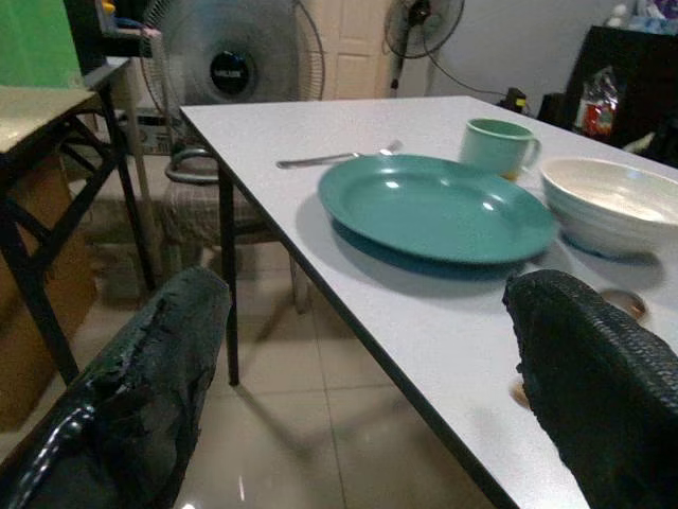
Order the point at <20, 126> and the white table @ <424, 317> by distance to the camera: which is closest? Answer in a sentence. Answer "unknown" if you can't see it.

Of the point at <20, 126> and the white table @ <424, 317>, the shallower in depth is the white table @ <424, 317>.

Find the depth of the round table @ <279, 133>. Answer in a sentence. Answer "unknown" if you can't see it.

unknown

Work out how far the point at <247, 461> is from the point at <366, 488>. Answer in a sentence.

The distance of the point at <247, 461> from the point at <366, 488> is about 0.256 m.

The point at <492, 405> is how far from the camera? Answer in a sentence.

From the lens, the point at <492, 405> is about 0.262 m away.

